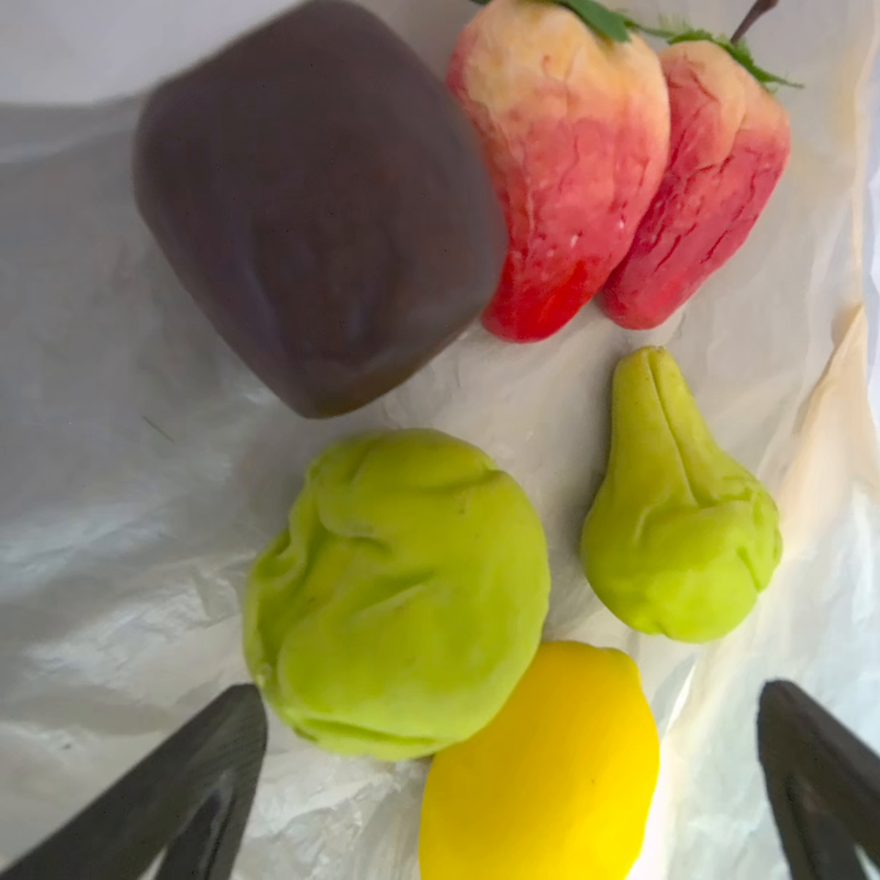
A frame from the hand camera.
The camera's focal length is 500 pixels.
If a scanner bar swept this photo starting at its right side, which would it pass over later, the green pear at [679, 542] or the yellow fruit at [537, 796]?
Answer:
the yellow fruit
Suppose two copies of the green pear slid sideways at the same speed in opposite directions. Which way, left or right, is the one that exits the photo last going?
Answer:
left
